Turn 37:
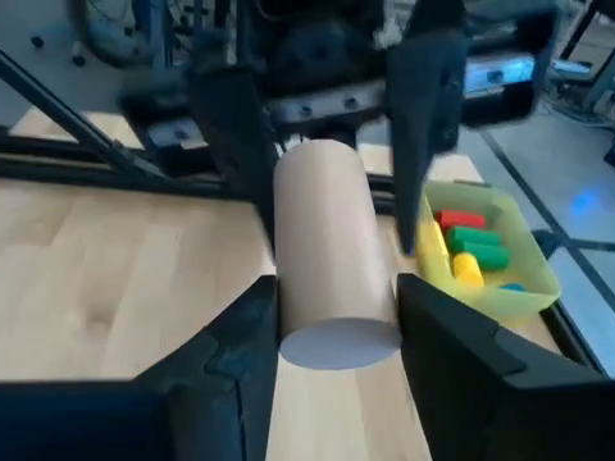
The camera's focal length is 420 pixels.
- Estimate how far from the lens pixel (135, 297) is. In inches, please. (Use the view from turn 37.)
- 16.5 inches
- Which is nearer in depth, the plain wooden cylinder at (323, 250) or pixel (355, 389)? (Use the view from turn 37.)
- the plain wooden cylinder at (323, 250)
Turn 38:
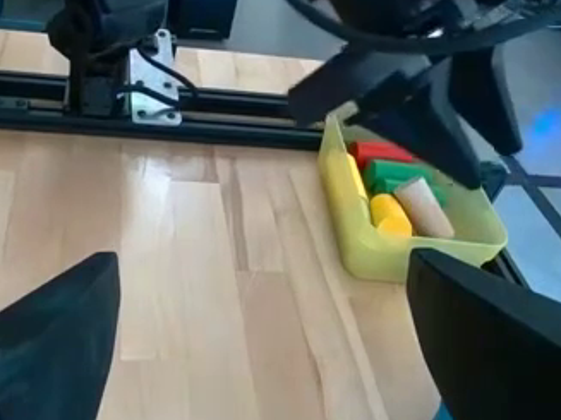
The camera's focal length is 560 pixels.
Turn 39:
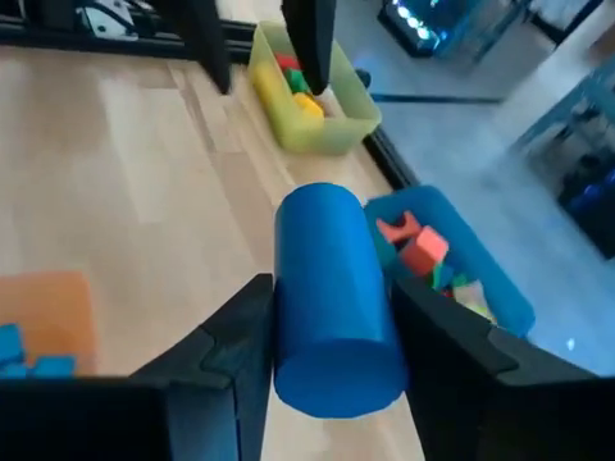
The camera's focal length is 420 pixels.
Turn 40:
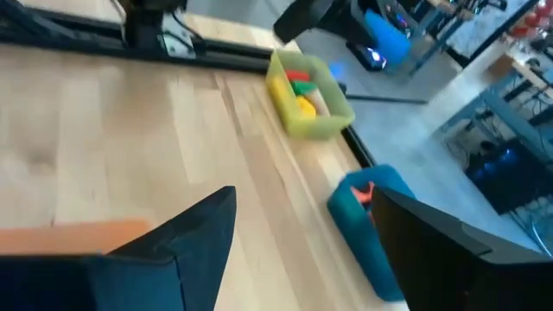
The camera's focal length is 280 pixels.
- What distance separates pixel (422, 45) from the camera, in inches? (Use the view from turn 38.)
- 10.4 inches
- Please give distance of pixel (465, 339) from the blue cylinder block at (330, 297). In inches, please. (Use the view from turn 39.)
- 1.1 inches
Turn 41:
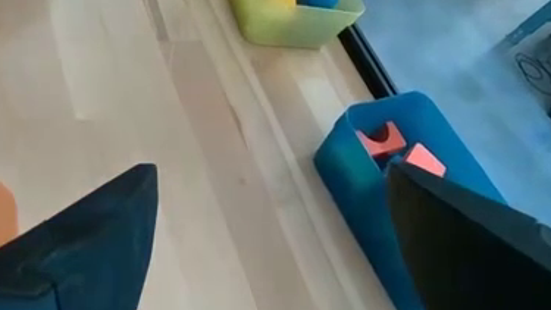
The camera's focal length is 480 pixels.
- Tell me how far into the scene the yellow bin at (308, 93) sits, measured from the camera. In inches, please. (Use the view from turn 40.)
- 22.7 inches
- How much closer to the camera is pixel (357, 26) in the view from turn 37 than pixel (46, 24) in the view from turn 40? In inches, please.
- 8.7 inches
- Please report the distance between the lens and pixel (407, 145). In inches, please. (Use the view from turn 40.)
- 95.2 inches
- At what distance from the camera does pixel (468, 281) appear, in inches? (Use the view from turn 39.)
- 18.7 inches
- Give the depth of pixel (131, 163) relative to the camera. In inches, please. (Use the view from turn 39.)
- 16.1 inches
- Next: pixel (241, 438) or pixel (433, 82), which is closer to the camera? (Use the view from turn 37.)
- pixel (241, 438)
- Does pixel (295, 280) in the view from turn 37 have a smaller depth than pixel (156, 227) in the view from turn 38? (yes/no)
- yes
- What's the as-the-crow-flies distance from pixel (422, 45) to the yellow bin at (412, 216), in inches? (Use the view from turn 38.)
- 11.3 inches
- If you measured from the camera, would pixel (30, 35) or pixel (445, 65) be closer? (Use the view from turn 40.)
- pixel (30, 35)
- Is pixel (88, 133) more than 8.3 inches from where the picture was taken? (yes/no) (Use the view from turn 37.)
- yes
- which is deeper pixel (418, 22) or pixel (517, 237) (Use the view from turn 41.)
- pixel (418, 22)
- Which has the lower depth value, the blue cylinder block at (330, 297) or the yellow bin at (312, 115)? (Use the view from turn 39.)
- the blue cylinder block
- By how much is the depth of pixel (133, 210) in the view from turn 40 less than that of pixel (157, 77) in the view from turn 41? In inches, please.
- 3.6 inches
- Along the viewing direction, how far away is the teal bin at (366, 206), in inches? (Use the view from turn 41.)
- 16.3 inches
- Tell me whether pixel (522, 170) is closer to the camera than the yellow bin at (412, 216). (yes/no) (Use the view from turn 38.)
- no
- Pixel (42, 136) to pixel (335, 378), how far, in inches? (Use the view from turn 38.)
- 13.8 inches
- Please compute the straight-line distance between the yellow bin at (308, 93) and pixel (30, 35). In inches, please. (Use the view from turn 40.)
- 17.9 inches
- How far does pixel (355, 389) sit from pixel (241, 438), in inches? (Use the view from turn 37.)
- 13.8 inches
